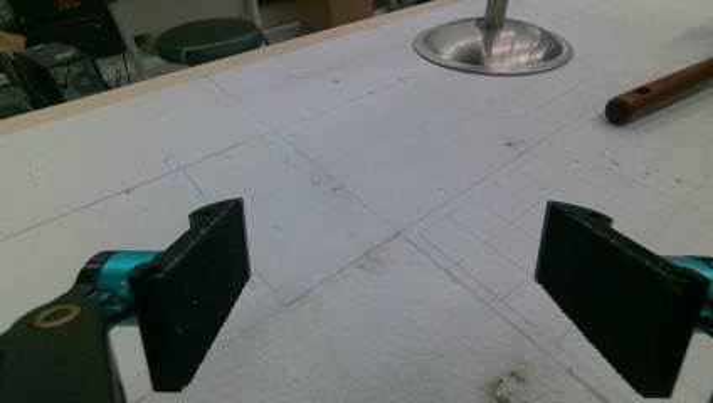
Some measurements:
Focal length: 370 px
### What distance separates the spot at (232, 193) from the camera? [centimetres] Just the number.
20.9

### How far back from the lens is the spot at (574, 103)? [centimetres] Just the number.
27.5

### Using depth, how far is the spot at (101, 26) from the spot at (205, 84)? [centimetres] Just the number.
231.6

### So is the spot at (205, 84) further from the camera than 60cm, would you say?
no

